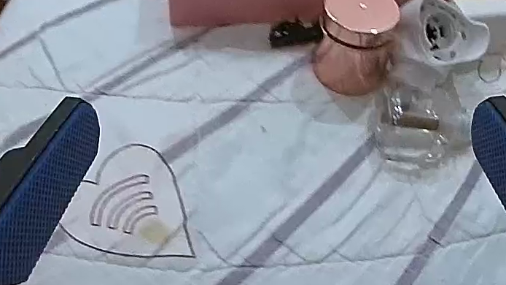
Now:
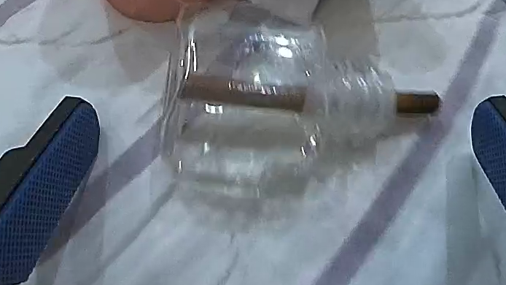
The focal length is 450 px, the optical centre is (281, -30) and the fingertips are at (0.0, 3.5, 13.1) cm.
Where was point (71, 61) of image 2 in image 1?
[317, 111]
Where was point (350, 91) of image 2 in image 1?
[457, 121]
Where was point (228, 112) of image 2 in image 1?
[404, 132]
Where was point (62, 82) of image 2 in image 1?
[314, 121]
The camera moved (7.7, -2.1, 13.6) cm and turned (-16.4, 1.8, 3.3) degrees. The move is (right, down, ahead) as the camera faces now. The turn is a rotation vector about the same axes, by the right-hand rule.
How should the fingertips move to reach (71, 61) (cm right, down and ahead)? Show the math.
In image 1: (317, 111)
Lens distortion: too large to triangulate
Depth by eye ≈ 12.2 cm
Right of the camera ≈ -6.3 cm
Down from the camera ≈ 2.7 cm
Offset = (right, down, depth) − fingertips = (-6.3, 2.7, 12.2) − (0.0, 3.5, 13.1) = (-6.3, -0.8, -0.9) cm
If I closed now, would that point be between the fingertips? no
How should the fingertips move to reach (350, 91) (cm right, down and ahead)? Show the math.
In image 1: (457, 121)
Lens distortion: too large to triangulate
Depth by eye ≈ 11.2 cm
Right of the camera = (x − centre x) × depth ÷ focal length = (350 − 281) × 11.2 ÷ 450 = 1.7 cm
Down from the camera = (y − centre y) × depth ÷ focal length = (91 − (-30)) × 11.2 ÷ 450 = 3.0 cm
Offset = (right, down, depth) − fingertips = (1.7, 3.0, 11.2) − (0.0, 3.5, 13.1) = (1.7, -0.5, -1.9) cm
If I closed now, would that point be between the fingertips? yes
